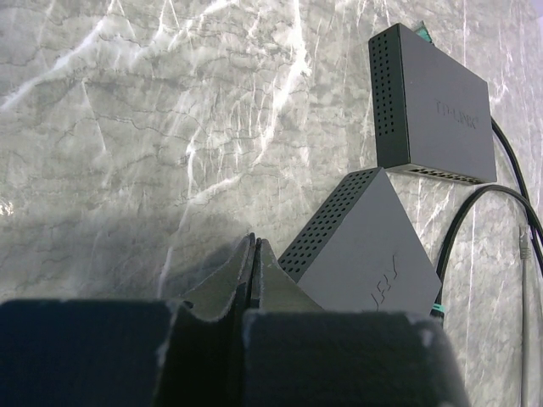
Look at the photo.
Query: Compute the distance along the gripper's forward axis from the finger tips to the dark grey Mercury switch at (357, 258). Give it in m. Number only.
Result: 0.008
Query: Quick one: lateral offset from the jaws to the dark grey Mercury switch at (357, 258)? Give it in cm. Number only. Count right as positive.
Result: 5.1
